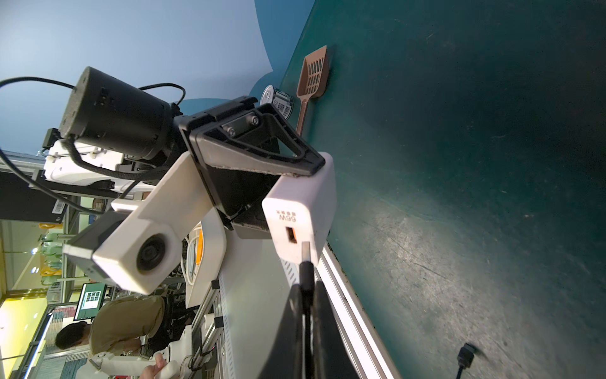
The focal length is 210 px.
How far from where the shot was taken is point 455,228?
0.758ft

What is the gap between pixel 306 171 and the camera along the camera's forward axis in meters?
0.124

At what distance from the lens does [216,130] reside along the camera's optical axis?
0.148 meters

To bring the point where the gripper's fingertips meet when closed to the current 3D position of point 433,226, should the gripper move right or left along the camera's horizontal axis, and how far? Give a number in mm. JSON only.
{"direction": "right", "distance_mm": 152}

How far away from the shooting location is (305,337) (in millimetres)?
75

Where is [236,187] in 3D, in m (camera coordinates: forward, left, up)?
(0.182, 0.057, -0.007)

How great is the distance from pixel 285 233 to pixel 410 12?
0.375 meters

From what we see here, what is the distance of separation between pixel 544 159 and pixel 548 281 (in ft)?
0.313

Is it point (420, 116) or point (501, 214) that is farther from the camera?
point (420, 116)

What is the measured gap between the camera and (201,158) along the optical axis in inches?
6.14

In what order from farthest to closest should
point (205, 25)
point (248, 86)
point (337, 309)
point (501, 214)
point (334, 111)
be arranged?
point (248, 86) > point (205, 25) > point (334, 111) > point (337, 309) > point (501, 214)

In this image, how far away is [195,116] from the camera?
6.26 inches

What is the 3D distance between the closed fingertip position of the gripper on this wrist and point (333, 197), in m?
0.064

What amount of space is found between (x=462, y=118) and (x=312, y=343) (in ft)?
0.902

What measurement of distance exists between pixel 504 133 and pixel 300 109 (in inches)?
14.58

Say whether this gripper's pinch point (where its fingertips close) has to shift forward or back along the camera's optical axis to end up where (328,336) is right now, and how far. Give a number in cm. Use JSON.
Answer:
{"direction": "back", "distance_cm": 2.6}

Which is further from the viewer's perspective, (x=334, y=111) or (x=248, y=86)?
(x=248, y=86)

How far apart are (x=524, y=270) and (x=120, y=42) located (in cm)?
82.0

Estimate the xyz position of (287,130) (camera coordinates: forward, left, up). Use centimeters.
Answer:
(16.0, 1.2, 3.3)

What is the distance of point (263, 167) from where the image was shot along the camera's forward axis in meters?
0.135

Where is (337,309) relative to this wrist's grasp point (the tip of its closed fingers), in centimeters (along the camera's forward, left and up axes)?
(24.1, -5.4, -14.5)

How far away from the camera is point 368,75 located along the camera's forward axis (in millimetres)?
370

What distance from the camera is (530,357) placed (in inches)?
6.87

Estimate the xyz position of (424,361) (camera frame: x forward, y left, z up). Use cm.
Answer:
(23.3, -13.3, -18.8)

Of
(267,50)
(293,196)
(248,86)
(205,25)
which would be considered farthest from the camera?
(248,86)

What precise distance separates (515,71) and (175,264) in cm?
34.1
